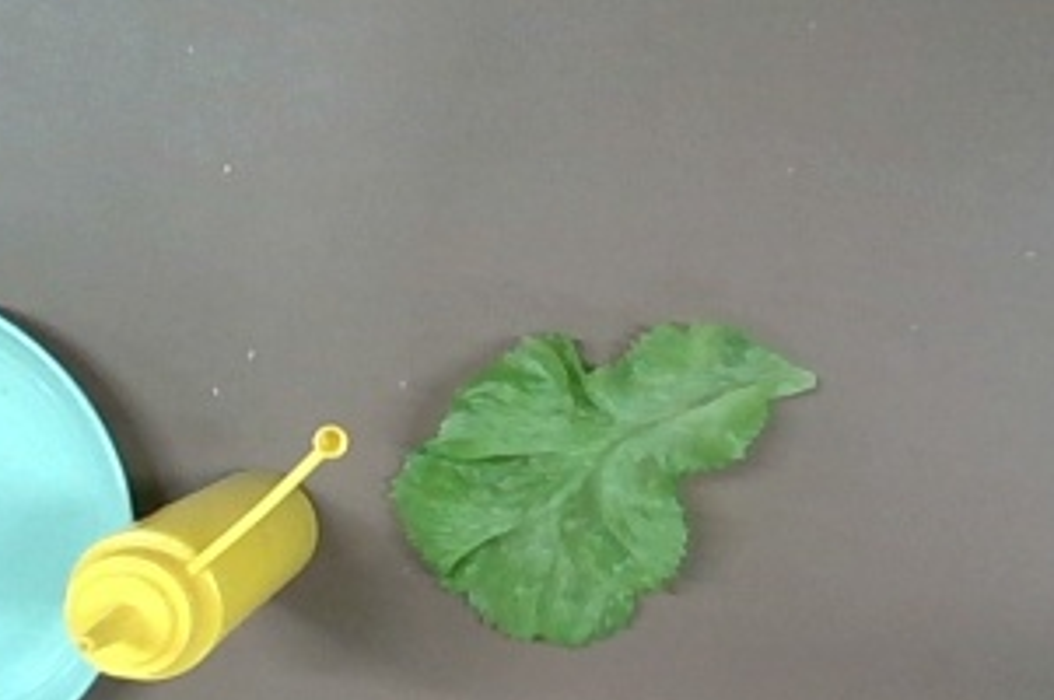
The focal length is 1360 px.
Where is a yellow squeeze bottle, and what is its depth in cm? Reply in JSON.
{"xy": [159, 589], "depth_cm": 39.8}
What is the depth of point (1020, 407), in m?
0.557
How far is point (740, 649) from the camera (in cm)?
56.6
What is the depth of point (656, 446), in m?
0.538
